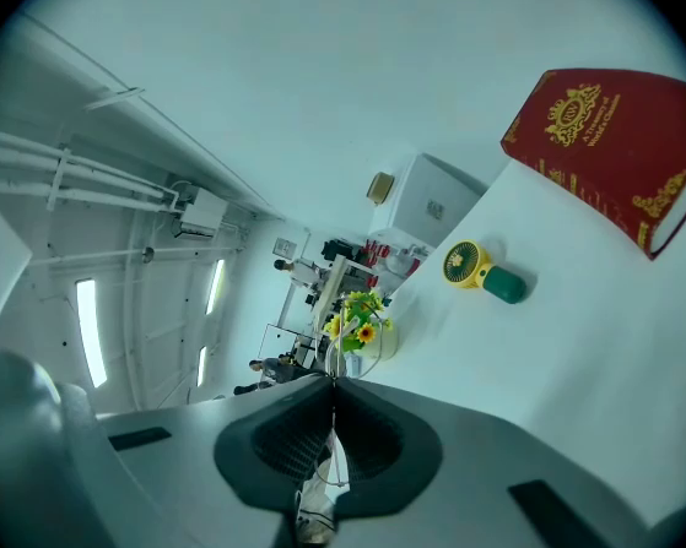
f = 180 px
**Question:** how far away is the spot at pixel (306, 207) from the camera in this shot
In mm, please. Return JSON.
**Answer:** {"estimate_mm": 2389}

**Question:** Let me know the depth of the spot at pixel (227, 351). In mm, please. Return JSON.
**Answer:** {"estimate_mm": 4562}

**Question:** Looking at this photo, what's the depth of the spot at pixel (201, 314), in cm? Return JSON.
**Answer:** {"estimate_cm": 386.0}

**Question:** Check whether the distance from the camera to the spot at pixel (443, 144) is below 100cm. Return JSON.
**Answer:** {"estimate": true}

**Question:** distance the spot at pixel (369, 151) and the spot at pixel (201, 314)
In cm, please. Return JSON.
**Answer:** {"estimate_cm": 501.1}

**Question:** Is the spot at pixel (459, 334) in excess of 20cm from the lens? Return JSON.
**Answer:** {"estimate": true}

